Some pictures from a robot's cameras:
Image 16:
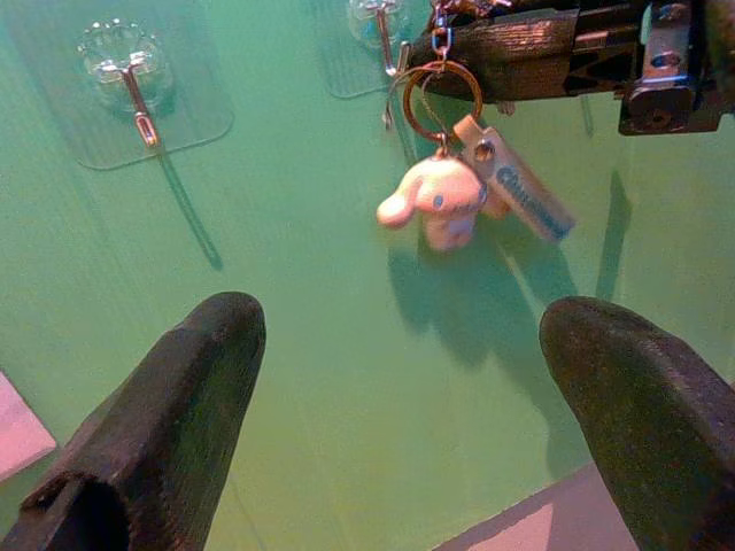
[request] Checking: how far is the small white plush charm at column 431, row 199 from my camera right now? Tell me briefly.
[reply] Approximately 0.172 m.
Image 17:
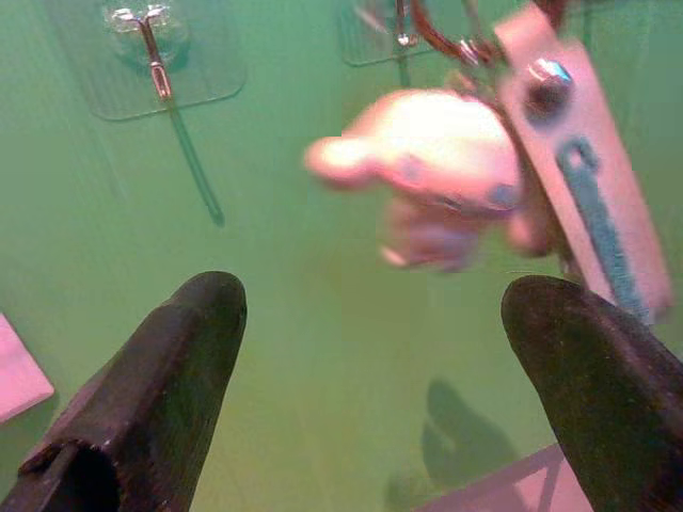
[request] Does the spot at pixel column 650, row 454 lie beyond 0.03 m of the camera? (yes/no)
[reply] Yes.
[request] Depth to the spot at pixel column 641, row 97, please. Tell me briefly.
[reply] Looks like 0.223 m.
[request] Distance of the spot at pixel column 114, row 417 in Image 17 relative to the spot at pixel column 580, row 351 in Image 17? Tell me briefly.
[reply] Roughly 0.073 m.
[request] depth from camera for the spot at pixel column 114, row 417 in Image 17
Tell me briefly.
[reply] Maybe 0.057 m.
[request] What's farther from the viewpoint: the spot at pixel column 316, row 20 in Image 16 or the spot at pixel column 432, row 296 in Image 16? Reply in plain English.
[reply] The spot at pixel column 432, row 296 in Image 16, I'd say.
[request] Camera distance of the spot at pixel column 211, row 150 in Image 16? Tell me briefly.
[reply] Roughly 0.167 m.
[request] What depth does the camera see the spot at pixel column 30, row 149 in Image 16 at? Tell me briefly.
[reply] Maybe 0.147 m.
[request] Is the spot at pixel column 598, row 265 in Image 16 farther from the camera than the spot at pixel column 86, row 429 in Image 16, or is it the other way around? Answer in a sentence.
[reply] The spot at pixel column 598, row 265 in Image 16 is farther.
